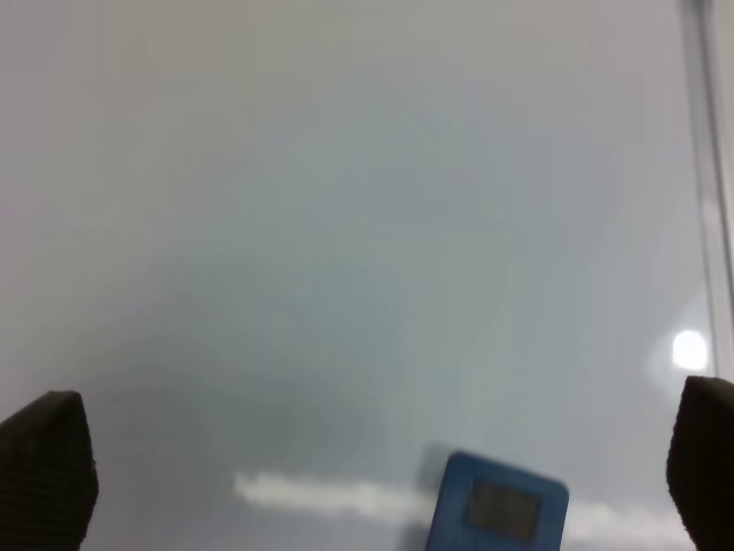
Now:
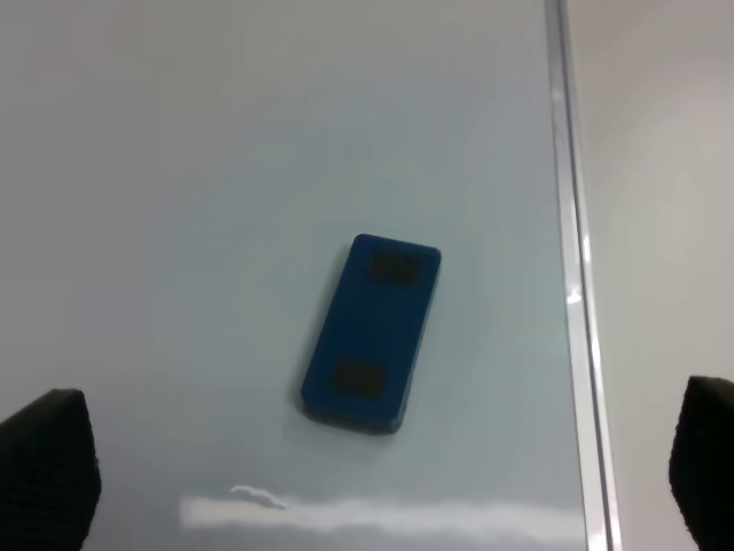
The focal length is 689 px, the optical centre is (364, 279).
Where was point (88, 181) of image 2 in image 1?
[99, 343]
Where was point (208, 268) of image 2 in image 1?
[248, 471]
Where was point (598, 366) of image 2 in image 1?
out of view
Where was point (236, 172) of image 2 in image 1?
[283, 327]
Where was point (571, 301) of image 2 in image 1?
out of view
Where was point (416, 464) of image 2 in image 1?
out of view
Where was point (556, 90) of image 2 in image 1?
[704, 199]
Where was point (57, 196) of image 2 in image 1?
[61, 366]
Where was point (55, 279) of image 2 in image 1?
hidden
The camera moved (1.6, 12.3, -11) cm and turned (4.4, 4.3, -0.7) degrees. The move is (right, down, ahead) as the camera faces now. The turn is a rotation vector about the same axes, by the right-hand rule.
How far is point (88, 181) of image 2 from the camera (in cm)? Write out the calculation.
Match in image 1: (99, 343)
Lens distortion: small
Corrected for the turn = (99, 343) rotated by (-4.4, -4.3, 0.7) degrees = (34, 396)
Disparity in y = 396 - 181 = 215 px
Pixels from centre = 396 - 279 = 117 px
Depth = (focal length * move down - pixels from centre * move ahead) / disparity = (689 * 12.3 - 117 * (-11)) / 215 = (8474.7 - (-1287)) / 215 = 9761.7 / 215 = 45.4 cm
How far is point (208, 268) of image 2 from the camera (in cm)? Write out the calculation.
Match in image 1: (248, 471)
Lens distortion: small
Corrected for the turn = (248, 471) rotated by (-4.4, -4.3, 0.7) degrees = (188, 531)
Disparity in y = 531 - 268 = 263 px
Pixels from centre = 531 - 279 = 252 px
Depth = (focal length * move down - pixels from centre * move ahead) / disparity = (689 * 12.3 - 252 * (-11)) / 263 = (8474.7 - (-2772)) / 263 = 11246.7 / 263 = 42.8 cm
